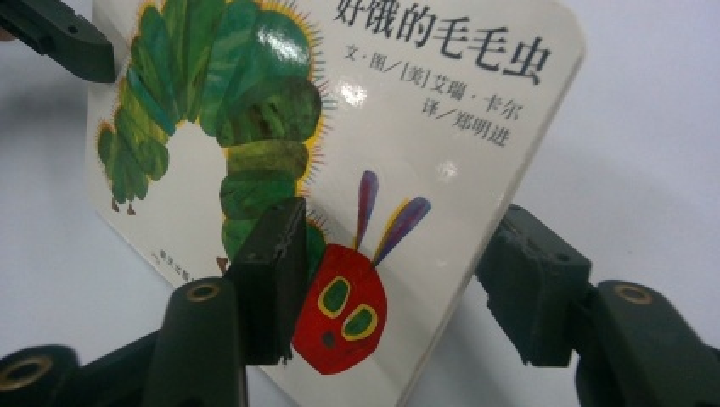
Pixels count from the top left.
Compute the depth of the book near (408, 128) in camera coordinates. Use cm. Somewhere near 7 cm.
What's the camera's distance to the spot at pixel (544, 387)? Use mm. The depth is 114 mm.
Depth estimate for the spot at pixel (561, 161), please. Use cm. 15 cm.
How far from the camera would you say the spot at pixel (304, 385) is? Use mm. It's roughly 100 mm from the lens.
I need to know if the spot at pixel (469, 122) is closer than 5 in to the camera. Yes
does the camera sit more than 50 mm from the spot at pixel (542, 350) Yes
